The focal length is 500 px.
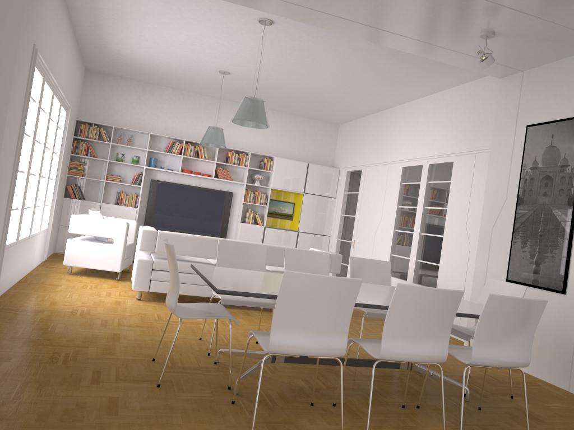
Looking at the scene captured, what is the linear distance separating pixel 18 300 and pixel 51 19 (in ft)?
9.98

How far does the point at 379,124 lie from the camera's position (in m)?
9.38

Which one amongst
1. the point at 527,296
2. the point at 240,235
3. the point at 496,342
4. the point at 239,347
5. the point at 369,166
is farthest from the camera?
the point at 240,235

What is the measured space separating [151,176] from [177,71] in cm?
223

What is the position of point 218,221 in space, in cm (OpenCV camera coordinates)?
(-141, 35, 1019)

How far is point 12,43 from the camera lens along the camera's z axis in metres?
3.32

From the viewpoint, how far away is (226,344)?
453 cm

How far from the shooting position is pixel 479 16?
4.60 m

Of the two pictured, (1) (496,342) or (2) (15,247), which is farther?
(2) (15,247)

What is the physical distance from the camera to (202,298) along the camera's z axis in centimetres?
667

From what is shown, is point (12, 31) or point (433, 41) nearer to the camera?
point (12, 31)

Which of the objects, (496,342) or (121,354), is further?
(121,354)

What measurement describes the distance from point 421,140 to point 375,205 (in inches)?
63.5

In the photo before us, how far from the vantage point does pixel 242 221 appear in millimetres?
10429

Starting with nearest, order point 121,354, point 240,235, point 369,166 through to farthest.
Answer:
point 121,354
point 369,166
point 240,235

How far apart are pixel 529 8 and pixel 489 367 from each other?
3066 millimetres

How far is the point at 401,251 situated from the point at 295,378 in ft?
15.2

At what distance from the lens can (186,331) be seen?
4762 mm

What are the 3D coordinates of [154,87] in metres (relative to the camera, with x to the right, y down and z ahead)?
(-2.63, -2.34, 9.92)

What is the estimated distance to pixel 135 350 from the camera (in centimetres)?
393

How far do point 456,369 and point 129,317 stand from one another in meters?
3.27

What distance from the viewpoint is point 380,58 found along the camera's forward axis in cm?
658

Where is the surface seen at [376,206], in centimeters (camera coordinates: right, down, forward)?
(163, 4, 899)
